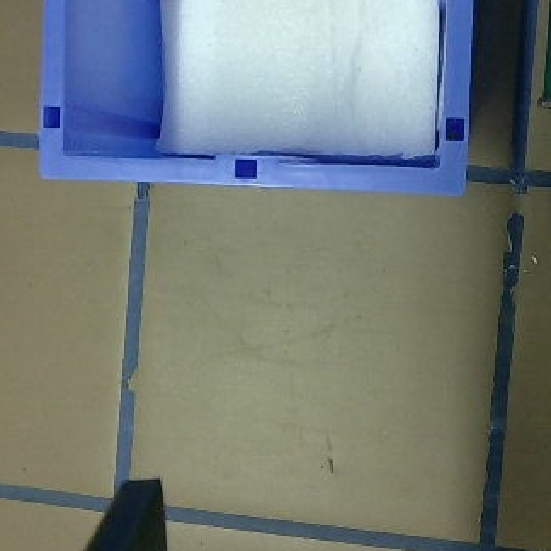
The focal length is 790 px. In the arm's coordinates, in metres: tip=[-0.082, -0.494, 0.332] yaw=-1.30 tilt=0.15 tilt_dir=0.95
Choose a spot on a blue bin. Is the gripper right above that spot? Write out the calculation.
Blue bin: pixel (101, 22)
Where the gripper would land: (415, 306)
Error right in the image ≈ -0.157 m
Error up in the image ≈ 0.160 m
Image right, in the arm's axes = (cos(yaw), sin(yaw)) = (cos(-1.30), sin(-1.30)) = (0.267, -0.964)
Image up, in the arm's axes = (-sin(yaw), cos(yaw)) = (0.964, 0.267)
Move = error right × image right + error up × image up = -0.157 × (0.267, -0.964) + 0.160 × (0.964, 0.267) = (0.112, 0.194) m
Goal = tip + move = (-0.082, -0.494) + (0.112, 0.194) = (0.030, -0.300) m
Distance to move = √(0.112² + 0.194²) = 0.224 m
Lined up (within 0.02 m)? 0.224 ≥ 0.02, so no
